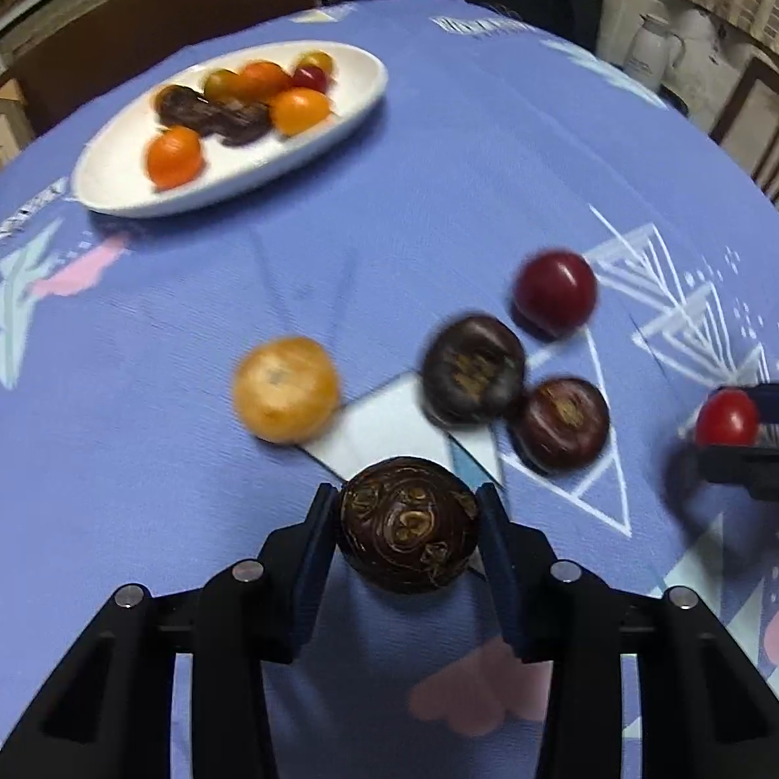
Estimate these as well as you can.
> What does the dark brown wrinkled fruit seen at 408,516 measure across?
Roughly 37 mm.
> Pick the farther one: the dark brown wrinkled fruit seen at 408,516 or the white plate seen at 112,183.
The white plate.
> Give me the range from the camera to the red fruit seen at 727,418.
Roughly 116 mm.
